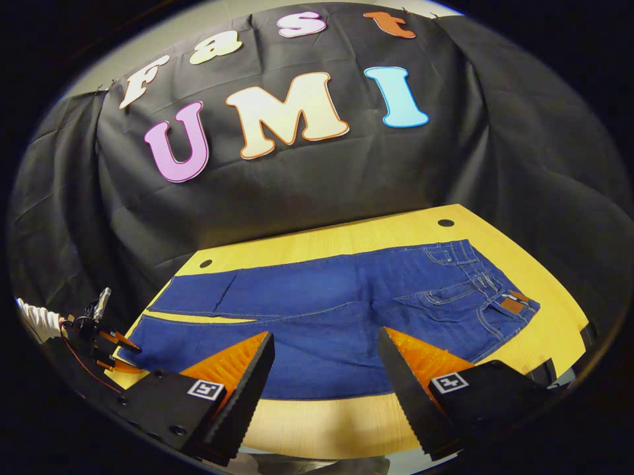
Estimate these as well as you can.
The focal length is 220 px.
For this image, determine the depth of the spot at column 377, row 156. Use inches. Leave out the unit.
25.5
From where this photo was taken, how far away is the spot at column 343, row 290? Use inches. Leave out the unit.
16.9
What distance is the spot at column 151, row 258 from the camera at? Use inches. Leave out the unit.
32.6
